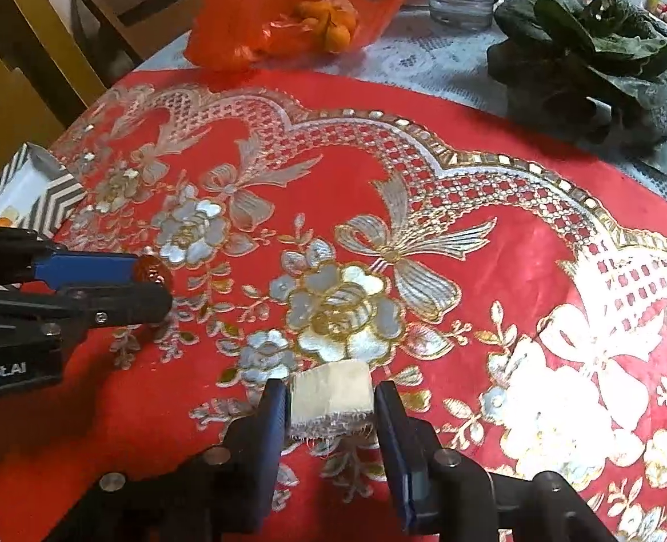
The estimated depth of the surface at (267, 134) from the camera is 230mm.
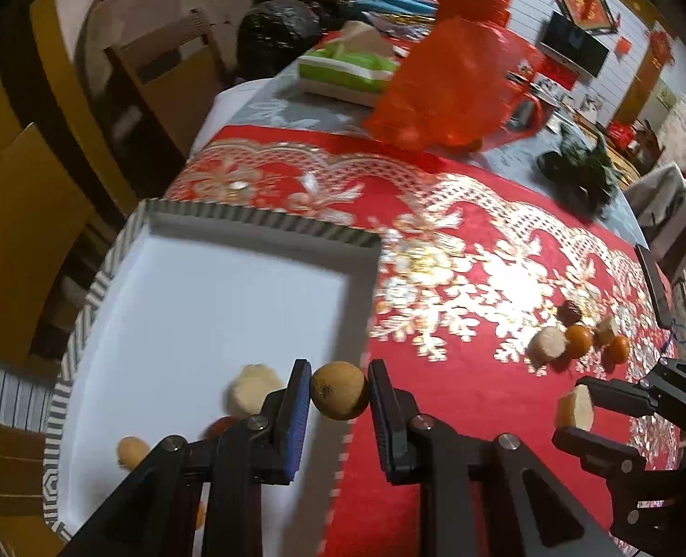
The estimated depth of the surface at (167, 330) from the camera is 192mm.
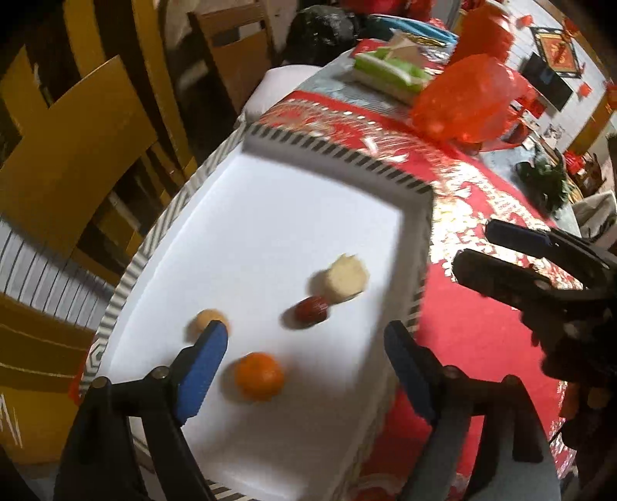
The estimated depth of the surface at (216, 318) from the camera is 160mm.
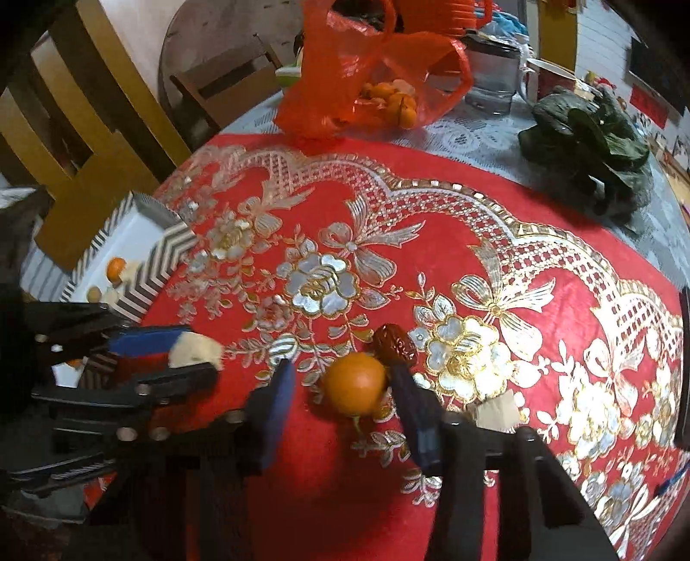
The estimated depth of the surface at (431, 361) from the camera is 141mm.
